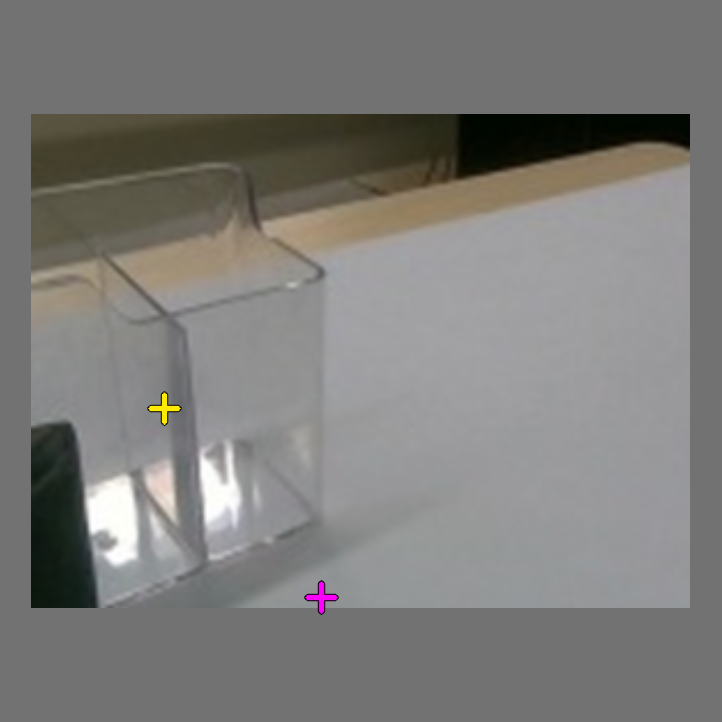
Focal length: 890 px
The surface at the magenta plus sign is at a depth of 25.4 cm.
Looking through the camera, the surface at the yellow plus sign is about 22.8 cm away.
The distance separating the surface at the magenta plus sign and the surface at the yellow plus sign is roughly 7.2 cm.
